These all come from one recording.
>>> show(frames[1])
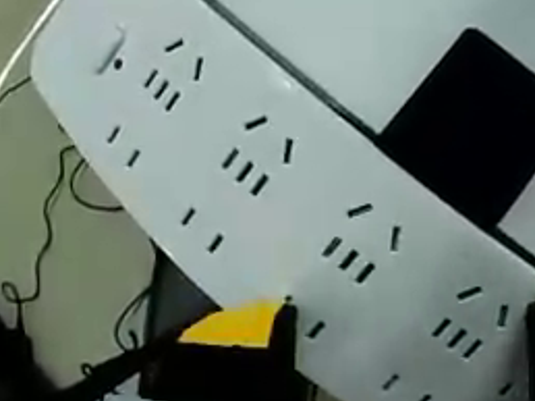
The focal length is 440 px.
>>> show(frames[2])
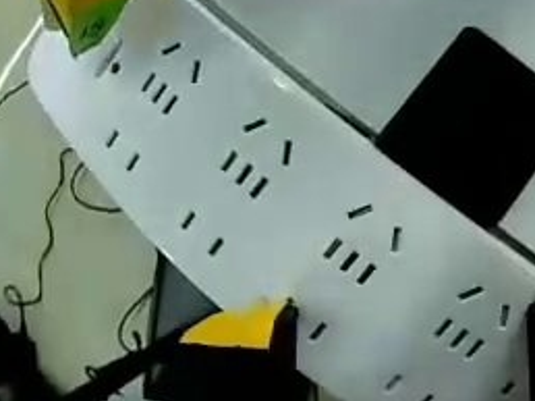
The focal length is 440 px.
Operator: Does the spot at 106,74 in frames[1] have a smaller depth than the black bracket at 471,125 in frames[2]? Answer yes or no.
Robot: No
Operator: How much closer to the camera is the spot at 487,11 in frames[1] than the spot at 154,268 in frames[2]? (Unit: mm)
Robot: 870 mm
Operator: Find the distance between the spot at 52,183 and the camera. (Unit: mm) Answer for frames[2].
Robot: 1078 mm
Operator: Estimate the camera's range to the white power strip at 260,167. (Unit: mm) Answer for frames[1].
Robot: 136 mm
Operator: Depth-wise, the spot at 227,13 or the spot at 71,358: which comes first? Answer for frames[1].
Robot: The spot at 227,13
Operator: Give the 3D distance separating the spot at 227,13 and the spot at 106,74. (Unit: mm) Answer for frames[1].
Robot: 52 mm
